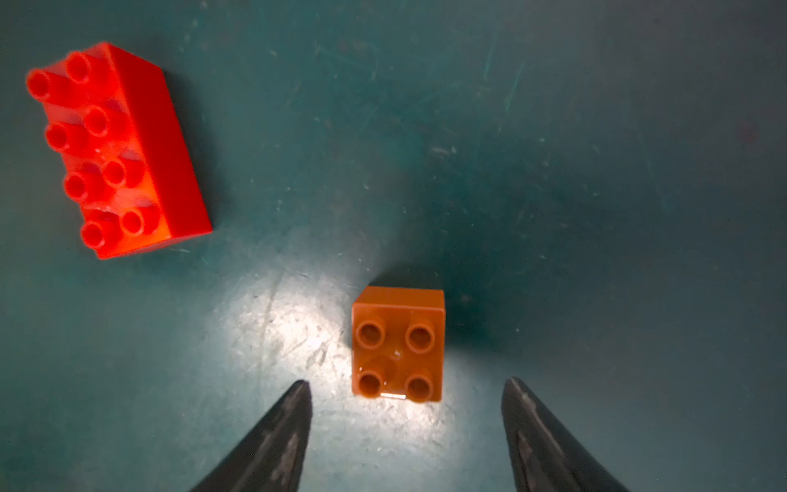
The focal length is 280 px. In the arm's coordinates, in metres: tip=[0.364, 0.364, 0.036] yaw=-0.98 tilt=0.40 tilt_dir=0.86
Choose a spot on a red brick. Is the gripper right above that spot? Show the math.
Red brick: at (115, 148)
Spot straight below the gripper: (397, 400)
Error right in the picture ≈ -0.104 m
Error up in the picture ≈ 0.082 m
Picture right, in the arm's axes = (cos(yaw), sin(yaw)) = (cos(-0.98), sin(-0.98)) = (0.557, -0.830)
Picture up, in the arm's axes = (-sin(yaw), cos(yaw)) = (0.830, 0.557)
Move = error right * picture right + error up * picture up = -0.104 * (0.557, -0.830) + 0.082 * (0.830, 0.557) = (0.010, 0.132) m
Goal = tip + move = (0.364, 0.364) + (0.010, 0.132) = (0.374, 0.496) m
Distance to move = sqrt(0.010^2 + 0.132^2) = 0.132 m
Lined up (within 0.02 m)? 0.132 >= 0.02, so no
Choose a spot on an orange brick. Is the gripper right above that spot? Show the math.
Orange brick: at (398, 343)
Spot straight below the gripper: (397, 400)
Error right in the picture ≈ 0.000 m
Error up in the picture ≈ 0.019 m
Picture right, in the arm's axes = (cos(yaw), sin(yaw)) = (cos(-0.98), sin(-0.98)) = (0.557, -0.830)
Picture up, in the arm's axes = (-sin(yaw), cos(yaw)) = (0.830, 0.557)
Move = error right * picture right + error up * picture up = 0.000 * (0.557, -0.830) + 0.019 * (0.830, 0.557) = (0.016, 0.011) m
Goal = tip + move = (0.364, 0.364) + (0.016, 0.011) = (0.380, 0.375) m
Distance to move = sqrt(0.016^2 + 0.011^2) = 0.019 m
Lined up (within 0.02 m)? 0.019 < 0.02, so yes
